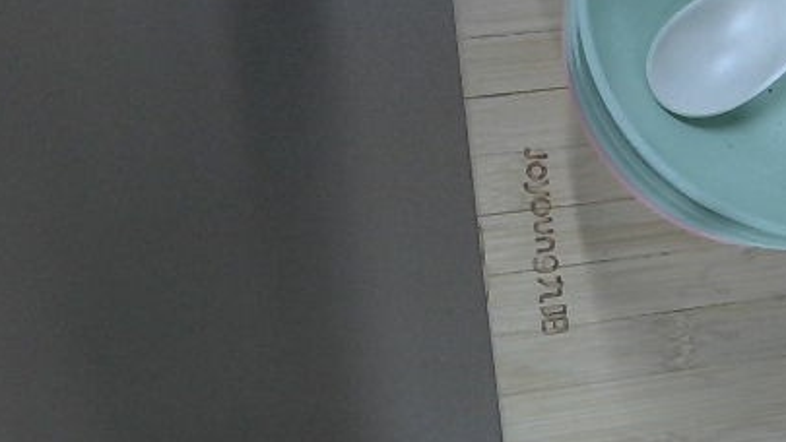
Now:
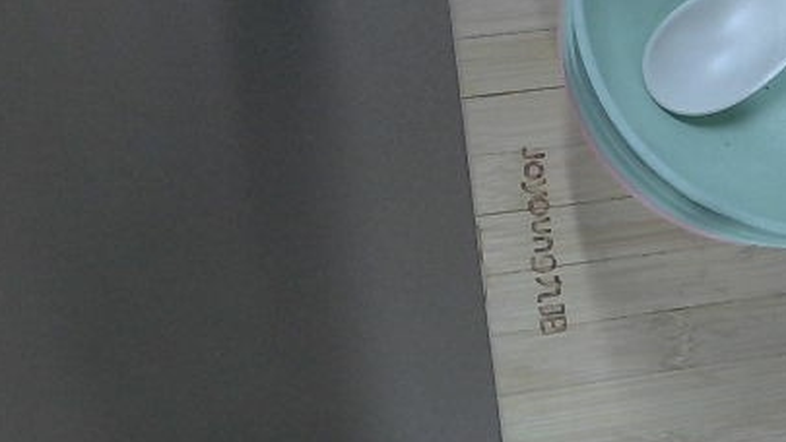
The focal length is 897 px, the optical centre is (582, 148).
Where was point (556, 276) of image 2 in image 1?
[557, 276]
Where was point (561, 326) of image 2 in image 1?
[563, 327]
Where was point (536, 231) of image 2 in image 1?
[539, 232]
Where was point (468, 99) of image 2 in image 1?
[471, 100]
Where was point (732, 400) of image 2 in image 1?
[733, 401]
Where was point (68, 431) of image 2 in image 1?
[70, 428]
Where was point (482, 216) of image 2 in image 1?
[484, 216]
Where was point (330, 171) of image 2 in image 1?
[333, 170]
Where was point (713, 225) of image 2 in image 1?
[715, 227]
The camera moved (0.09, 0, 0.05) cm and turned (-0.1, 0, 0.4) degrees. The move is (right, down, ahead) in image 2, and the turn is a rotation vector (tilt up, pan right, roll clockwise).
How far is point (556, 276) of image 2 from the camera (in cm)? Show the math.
Match in image 1: (557, 276)
Lens distortion: small
Without the rotation = (557, 276) rotated by (0.1, 0, -0.4) degrees = (558, 275)
Shift in x = 558 − 556 = 2 px, too small to triangulate
Estimated depth ≈ 33.8 cm
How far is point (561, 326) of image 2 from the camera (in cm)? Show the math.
Match in image 1: (563, 327)
Lens distortion: small
Without the rotation = (563, 327) rotated by (0.1, 0, -0.4) degrees = (564, 326)
Shift in x = 564 − 561 = 3 px, too small to triangulate
Estimated depth ≈ 33.7 cm
